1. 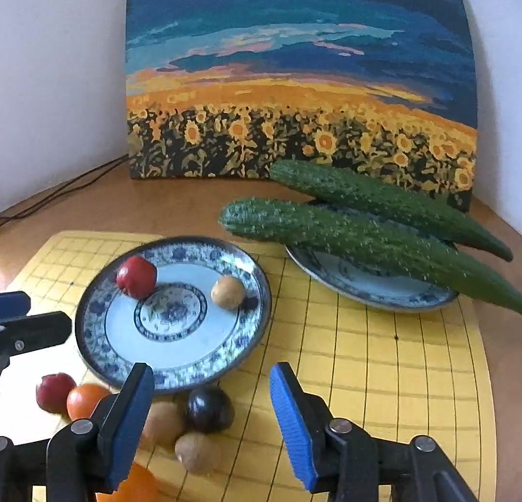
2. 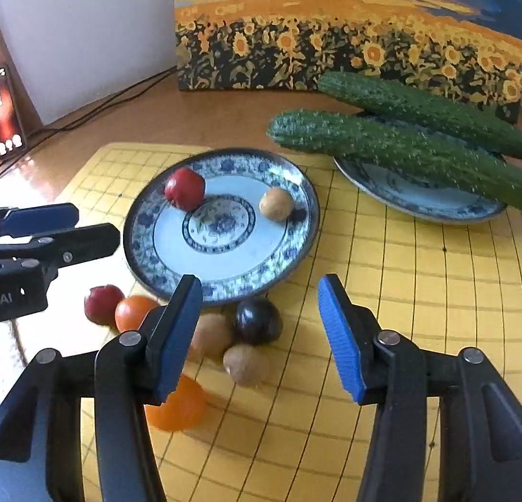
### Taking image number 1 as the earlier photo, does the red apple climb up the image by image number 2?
Yes

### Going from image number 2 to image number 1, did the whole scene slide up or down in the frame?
Down

